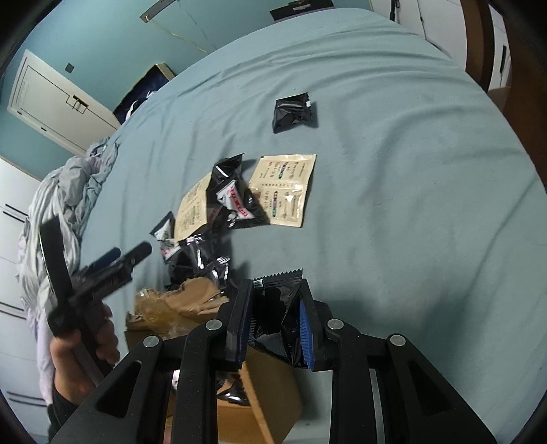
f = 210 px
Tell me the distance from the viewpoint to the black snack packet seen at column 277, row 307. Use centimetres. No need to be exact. 11cm
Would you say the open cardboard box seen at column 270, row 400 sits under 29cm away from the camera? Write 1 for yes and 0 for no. 1
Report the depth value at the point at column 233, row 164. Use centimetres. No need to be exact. 26cm
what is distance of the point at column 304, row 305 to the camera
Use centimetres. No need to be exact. 9cm
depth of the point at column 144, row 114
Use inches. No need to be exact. 24in
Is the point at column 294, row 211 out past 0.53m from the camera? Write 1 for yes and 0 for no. 0
